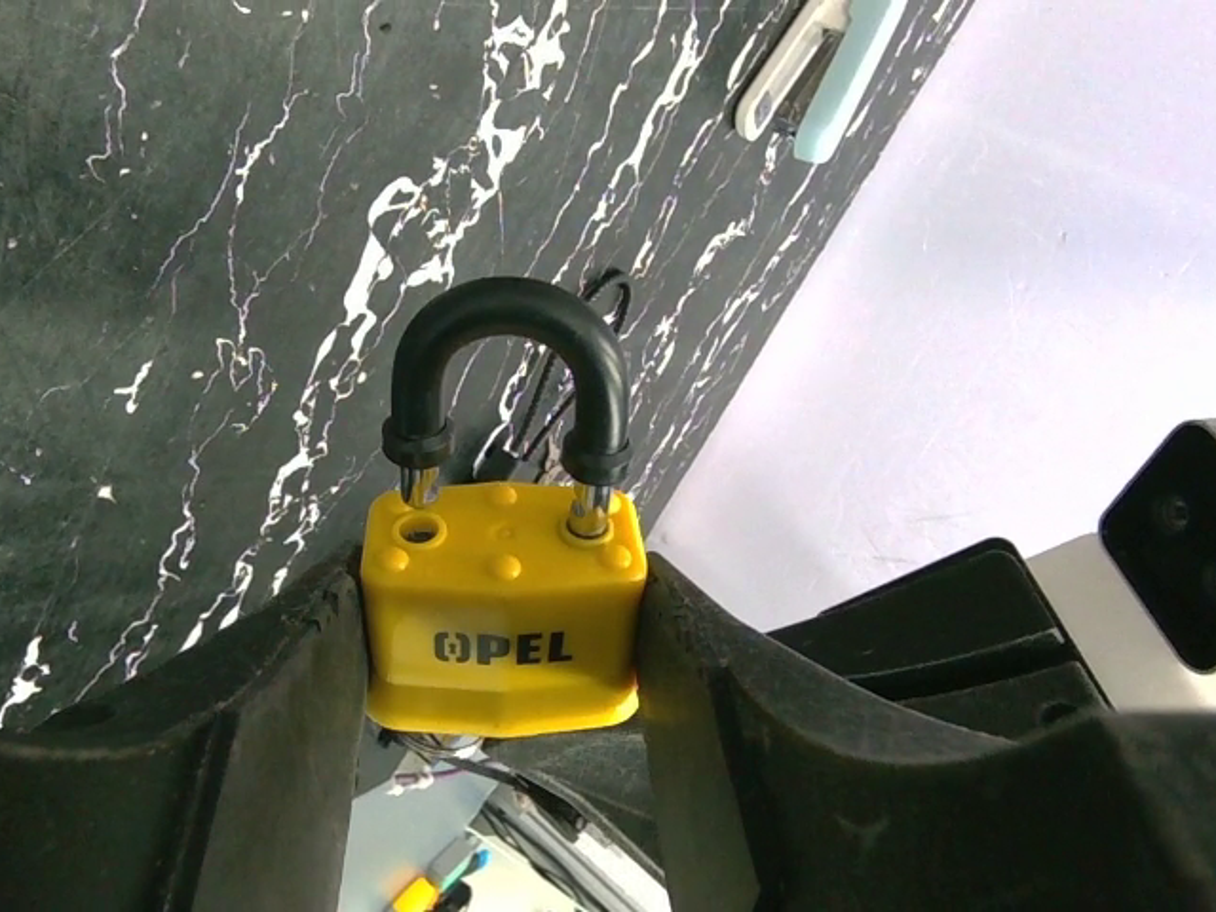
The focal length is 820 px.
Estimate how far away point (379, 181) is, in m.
0.252
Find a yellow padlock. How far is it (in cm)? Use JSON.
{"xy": [504, 565], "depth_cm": 12.2}
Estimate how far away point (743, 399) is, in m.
0.769
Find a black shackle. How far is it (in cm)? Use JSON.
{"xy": [527, 308], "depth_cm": 10.6}
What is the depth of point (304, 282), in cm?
25.1
